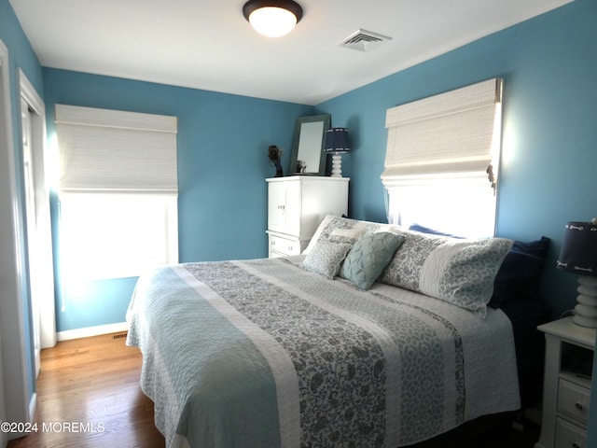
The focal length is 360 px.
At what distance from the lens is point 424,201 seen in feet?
9.41

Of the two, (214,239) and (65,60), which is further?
(214,239)

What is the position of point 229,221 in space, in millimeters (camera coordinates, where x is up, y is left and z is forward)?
(25, 759, 3934)

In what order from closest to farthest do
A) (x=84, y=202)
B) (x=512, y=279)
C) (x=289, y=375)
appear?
(x=289, y=375), (x=512, y=279), (x=84, y=202)

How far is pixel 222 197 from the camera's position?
12.7ft

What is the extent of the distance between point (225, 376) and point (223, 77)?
286 cm

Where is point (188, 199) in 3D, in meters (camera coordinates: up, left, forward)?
(0.25, 1.13, 3.71)

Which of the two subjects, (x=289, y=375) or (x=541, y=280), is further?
(x=541, y=280)

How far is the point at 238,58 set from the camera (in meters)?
2.84

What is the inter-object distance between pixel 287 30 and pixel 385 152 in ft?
4.78

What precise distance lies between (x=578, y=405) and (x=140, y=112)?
3.79 m

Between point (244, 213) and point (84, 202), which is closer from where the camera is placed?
point (84, 202)

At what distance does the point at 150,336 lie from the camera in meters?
1.75

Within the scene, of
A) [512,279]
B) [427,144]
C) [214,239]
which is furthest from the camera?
[214,239]

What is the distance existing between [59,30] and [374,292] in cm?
265

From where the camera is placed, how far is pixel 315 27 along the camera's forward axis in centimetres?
228

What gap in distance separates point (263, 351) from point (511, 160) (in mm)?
1943

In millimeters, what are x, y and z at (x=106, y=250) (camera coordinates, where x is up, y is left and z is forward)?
(-251, 1810, 3402)

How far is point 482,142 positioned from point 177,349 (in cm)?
218

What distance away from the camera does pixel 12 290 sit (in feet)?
6.15

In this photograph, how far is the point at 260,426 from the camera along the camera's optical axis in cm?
119

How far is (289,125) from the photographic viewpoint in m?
4.16

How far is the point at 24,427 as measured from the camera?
6.40 feet
